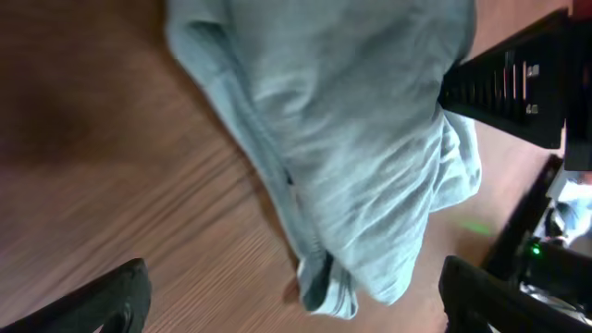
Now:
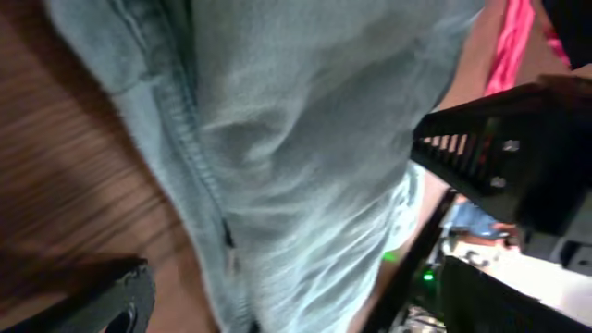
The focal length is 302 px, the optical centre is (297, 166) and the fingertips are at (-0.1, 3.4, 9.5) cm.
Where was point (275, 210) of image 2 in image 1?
[310, 147]
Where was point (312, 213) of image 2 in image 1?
[339, 148]
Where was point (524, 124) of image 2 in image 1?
[536, 49]
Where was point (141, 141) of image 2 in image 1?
[221, 113]
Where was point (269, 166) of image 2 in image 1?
[301, 118]
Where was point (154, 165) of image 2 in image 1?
[231, 127]
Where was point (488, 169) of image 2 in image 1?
[521, 101]
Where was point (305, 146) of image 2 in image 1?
[327, 102]
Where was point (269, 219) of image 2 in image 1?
[309, 156]
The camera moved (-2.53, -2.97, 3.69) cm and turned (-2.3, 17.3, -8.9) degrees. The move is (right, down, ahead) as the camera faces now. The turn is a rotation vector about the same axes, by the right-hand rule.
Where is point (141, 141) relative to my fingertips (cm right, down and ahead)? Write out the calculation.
In image 1: (221, 113)
Lens distortion: small
With the camera's turn undone = (221, 113) rotated by (2.3, -17.3, 8.9) degrees = (124, 72)
Shift in y = 72 - 141 = -69 px
Pixels from centre = 72 - 166 = -94 px
Depth = (focal length · move down - pixels from centre · move ahead) / shift = (302 · (-2.97) - (-94) · 3.69) / (-69) = (-896.94 - (-346.86)) / (-69) = -550.08 / (-69) = 8.0 cm
Right of the camera = (x - centre x) · depth / focal length = (141 - 297) · 8.0 / 302 = -4.1 cm
Down from the camera = (y - centre y) · depth / focal length = (141 - 166) · 8.0 / 302 = -0.7 cm
Offset = (right, down, depth) - fingertips = (-4.1, -0.7, 8.0) - (-0.1, 3.4, 9.5) = (-4.0, -4.1, -1.5) cm
Between the fingers? no
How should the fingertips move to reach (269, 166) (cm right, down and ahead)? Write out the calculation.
In image 1: (301, 118)
Lens distortion: small
With the camera's turn undone = (301, 118) rotated by (2.3, -17.3, 8.9) degrees = (216, 97)
Shift in y = 97 - 166 = -69 px
Pixels from centre = 97 - 166 = -69 px
Depth = (focal length · move down - pixels from centre · move ahead) / shift = (302 · (-2.97) - (-69) · 3.69) / (-69) = (-896.94 - (-254.61)) / (-69) = -642.33 / (-69) = 9.3 cm
Right of the camera = (x - centre x) · depth / focal length = (269 - 297) · 9.3 / 302 = -0.9 cm
Down from the camera = (y - centre y) · depth / focal length = (166 - 166) · 9.3 / 302 = 0.0 cm
Offset = (right, down, depth) - fingertips = (-0.9, 0.0, 9.3) - (-0.1, 3.4, 9.5) = (-0.8, -3.4, -0.2) cm
Between the fingers? no
